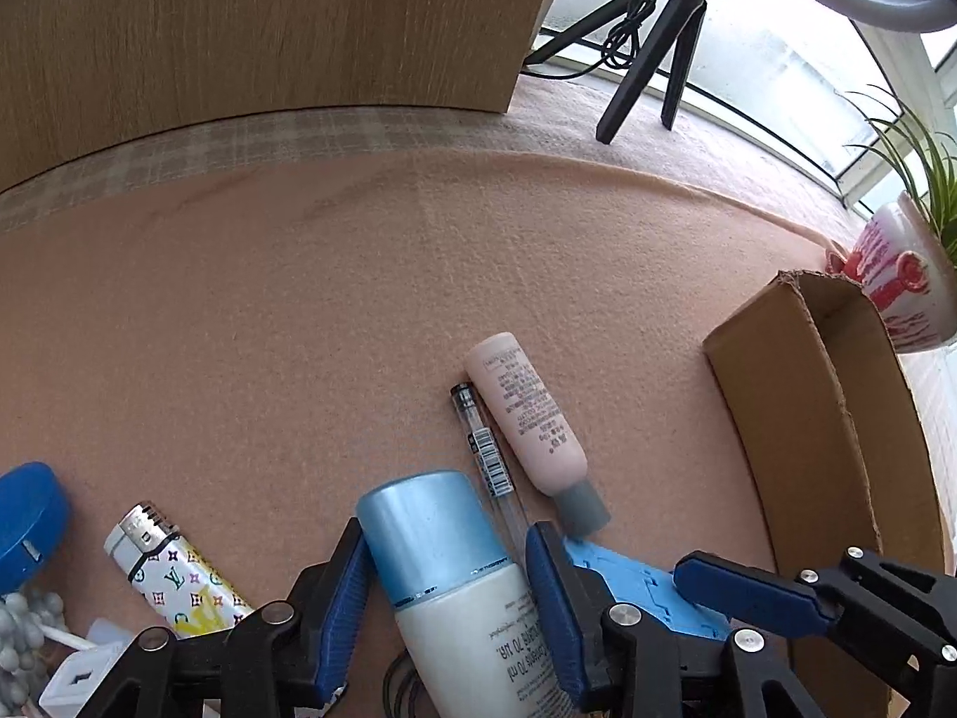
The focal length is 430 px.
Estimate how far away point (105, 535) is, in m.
0.102
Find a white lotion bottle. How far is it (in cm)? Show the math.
Pixel: (520, 402)
Endpoints: (483, 340), (596, 530)
Size in the image = √((596 − 483)² + (530 − 340)²) = 221 px
True size ≈ 7.2 cm
Depth = focal length × true size ÷ size in the image = 430 × 7.2 ÷ 221 = 14.0 cm
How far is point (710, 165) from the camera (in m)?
0.312
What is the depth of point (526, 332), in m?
0.167
